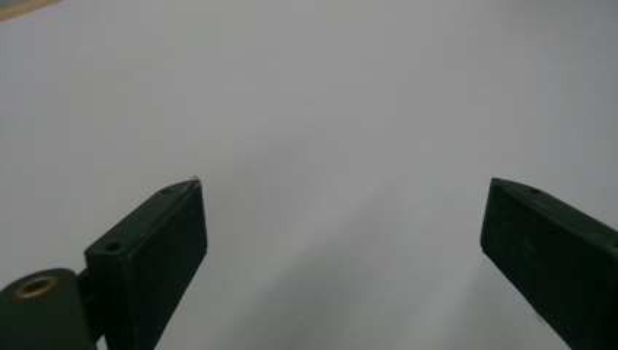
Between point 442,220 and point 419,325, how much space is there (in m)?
0.052

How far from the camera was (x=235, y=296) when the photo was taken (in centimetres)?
13.9

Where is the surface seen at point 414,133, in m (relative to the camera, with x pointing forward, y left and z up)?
(0.191, -0.064, 0.025)

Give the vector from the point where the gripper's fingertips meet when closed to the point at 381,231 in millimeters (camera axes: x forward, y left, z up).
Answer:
(41, -25, -20)

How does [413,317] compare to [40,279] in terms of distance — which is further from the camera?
[413,317]

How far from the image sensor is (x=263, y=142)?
19.2 cm

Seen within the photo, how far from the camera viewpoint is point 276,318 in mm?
133

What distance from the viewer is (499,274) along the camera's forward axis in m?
0.140

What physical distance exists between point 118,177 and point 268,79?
0.383 ft

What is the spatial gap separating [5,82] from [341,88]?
0.834ft

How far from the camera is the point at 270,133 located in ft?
0.645

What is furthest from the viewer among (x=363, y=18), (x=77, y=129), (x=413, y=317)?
(x=363, y=18)

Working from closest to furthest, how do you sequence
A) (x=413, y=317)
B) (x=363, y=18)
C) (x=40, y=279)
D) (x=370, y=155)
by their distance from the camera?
(x=40, y=279) → (x=413, y=317) → (x=370, y=155) → (x=363, y=18)

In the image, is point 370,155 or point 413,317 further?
point 370,155

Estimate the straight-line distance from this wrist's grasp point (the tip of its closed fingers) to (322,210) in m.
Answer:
0.051

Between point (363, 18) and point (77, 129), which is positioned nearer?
point (77, 129)

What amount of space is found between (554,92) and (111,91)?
1.005 feet

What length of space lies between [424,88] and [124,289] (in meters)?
0.208

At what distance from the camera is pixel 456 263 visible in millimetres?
144

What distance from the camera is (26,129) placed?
208 millimetres

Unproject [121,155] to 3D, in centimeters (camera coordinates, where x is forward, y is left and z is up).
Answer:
(19.1, 11.4, 1.2)

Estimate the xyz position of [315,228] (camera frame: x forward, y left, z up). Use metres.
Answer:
(0.157, -0.003, -0.026)

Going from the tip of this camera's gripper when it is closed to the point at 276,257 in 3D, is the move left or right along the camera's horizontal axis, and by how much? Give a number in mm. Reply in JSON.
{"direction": "left", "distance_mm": 25}

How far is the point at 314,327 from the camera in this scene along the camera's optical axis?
5.15 inches

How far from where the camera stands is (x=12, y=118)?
21.4 cm

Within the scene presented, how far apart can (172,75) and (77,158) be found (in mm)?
88

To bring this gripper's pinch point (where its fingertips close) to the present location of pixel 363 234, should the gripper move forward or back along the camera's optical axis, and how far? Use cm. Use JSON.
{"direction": "forward", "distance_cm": 4.1}
